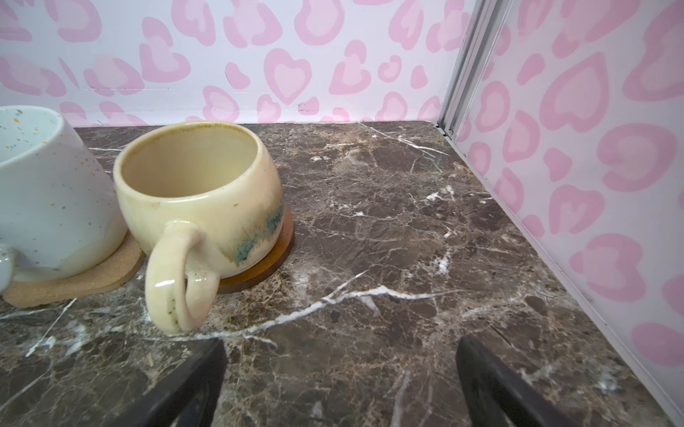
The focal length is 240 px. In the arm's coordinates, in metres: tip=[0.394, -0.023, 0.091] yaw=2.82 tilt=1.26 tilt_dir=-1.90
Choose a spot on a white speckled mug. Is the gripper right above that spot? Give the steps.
White speckled mug: pixel (62, 226)
Going straight down, the gripper lands at: (333, 398)
Gap right in the image ~ -0.186 m
Gap up in the image ~ 0.079 m
Image right, in the arm's axes = (cos(yaw), sin(yaw)) = (cos(2.82), sin(2.82)) = (-0.949, 0.316)
Image up, in the arm's axes = (-sin(yaw), cos(yaw)) = (-0.316, -0.949)
Move = gap right * image right + gap up * image up = -0.186 * (-0.949, 0.316) + 0.079 * (-0.316, -0.949) = (0.152, -0.134) m
New position = tip + move = (0.394, -0.023) + (0.152, -0.134) = (0.546, -0.157) m
Distance to move = sqrt(0.152**2 + (-0.134)**2) = 0.203 m
Lined up (within 0.02 m)? 0.203 >= 0.02, so no
